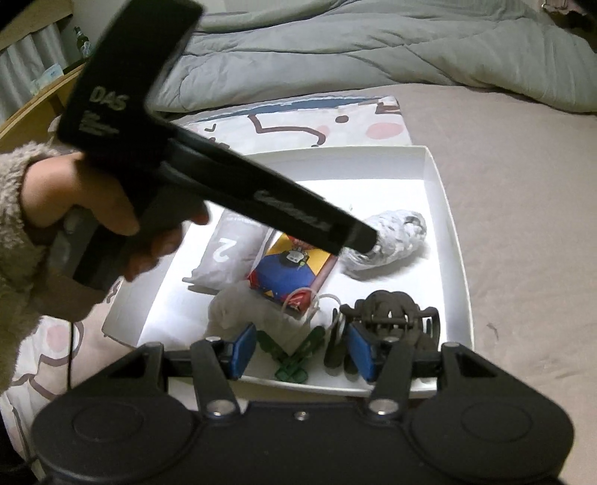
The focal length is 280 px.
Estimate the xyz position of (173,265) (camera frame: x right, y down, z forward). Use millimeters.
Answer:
(-162, 8, 316)

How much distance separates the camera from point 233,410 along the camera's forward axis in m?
0.05

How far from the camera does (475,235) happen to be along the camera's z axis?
0.28 m

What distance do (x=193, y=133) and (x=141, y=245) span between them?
0.07m

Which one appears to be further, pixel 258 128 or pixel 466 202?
pixel 258 128

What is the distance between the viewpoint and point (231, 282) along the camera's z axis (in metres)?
0.27

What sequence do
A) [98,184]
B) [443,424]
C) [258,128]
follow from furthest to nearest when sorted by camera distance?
[258,128]
[98,184]
[443,424]

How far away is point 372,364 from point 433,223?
23.1 cm

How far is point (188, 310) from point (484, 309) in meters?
0.30

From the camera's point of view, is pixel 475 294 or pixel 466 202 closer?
pixel 475 294

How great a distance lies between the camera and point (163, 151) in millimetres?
93

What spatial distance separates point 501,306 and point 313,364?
0.637 ft

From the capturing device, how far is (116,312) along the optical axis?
0.24 meters

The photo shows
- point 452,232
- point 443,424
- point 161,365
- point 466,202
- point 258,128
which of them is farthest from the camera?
point 258,128

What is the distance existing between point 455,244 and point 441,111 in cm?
42.6

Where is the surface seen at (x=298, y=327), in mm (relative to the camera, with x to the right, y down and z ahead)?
(-5, 57, 228)

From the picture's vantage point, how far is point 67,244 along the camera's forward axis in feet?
0.34

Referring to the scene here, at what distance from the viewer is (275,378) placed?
0.21 meters

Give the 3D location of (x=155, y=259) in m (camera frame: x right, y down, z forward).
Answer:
(-0.081, 0.001, 0.136)

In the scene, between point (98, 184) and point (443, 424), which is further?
point (98, 184)

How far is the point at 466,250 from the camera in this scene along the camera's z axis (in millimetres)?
274

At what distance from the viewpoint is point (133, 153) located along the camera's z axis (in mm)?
90

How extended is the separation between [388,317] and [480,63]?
71.8 cm
